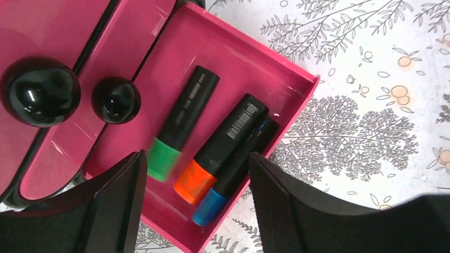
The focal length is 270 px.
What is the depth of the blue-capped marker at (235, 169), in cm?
22.1
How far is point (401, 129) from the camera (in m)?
0.212
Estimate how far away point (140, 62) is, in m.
0.194
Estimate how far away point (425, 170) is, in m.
0.208
